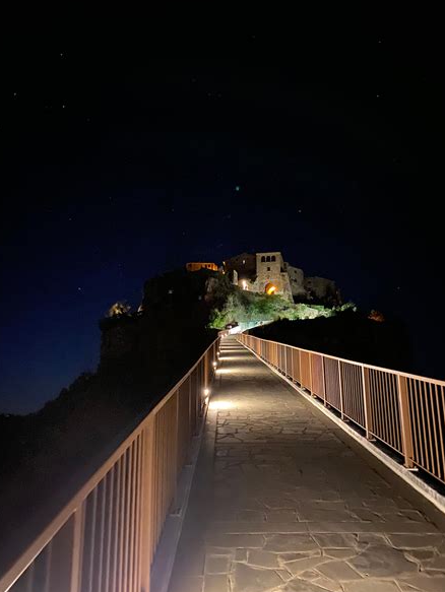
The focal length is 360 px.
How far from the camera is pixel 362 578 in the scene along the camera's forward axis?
111 inches

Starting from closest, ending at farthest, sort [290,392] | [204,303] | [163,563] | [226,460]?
1. [163,563]
2. [226,460]
3. [290,392]
4. [204,303]

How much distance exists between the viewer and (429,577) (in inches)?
111

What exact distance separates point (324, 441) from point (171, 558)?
13.6ft

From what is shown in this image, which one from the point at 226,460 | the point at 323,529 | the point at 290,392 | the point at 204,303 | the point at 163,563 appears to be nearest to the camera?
the point at 163,563

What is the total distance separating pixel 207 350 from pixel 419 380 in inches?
253

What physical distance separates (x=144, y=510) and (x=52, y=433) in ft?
83.3

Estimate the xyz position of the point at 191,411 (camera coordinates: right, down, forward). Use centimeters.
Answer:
(-51, 193, 594)

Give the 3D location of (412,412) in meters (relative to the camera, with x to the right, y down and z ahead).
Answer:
(2.57, 1.58, 4.78)

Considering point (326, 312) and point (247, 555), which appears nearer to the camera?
point (247, 555)

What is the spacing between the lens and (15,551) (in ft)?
4.18

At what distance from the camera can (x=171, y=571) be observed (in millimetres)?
2920

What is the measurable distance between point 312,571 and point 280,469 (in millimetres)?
2251

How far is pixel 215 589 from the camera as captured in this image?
274 centimetres

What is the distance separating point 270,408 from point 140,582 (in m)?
6.99

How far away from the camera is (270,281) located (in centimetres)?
7769

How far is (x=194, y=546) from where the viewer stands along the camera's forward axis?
3.31m

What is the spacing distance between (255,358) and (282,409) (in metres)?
14.2

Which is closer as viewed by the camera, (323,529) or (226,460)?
(323,529)

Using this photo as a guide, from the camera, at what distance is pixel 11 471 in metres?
22.1

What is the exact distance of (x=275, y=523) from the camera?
12.1ft

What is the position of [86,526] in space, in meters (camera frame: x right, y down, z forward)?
(-0.62, 1.06, 1.66)

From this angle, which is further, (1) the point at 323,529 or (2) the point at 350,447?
(2) the point at 350,447
